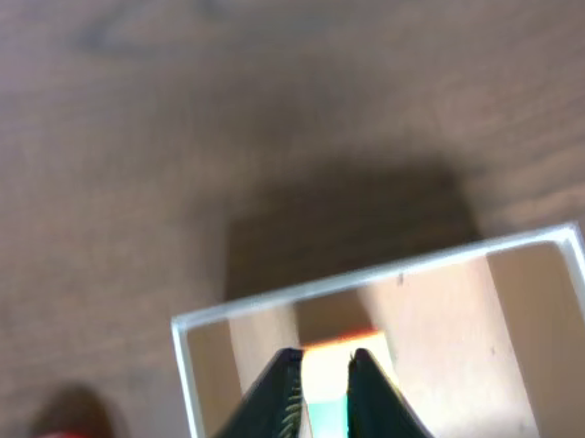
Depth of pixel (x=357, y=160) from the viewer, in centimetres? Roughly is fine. Its depth is about 30 cm.
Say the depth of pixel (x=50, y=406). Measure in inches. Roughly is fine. Its depth is about 11 in.
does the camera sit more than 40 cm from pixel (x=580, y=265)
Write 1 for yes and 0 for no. 0
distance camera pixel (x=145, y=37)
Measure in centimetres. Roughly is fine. Estimated at 32 cm.
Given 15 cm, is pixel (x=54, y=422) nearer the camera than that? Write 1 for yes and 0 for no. 0
